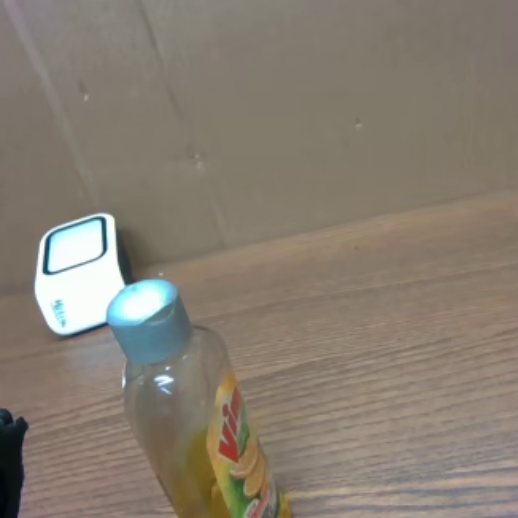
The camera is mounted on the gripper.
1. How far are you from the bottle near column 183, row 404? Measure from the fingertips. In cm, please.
The gap is 13.6 centimeters.
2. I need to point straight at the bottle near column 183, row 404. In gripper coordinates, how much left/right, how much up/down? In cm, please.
Shift 4.8 centimeters left and 8.0 centimeters down.
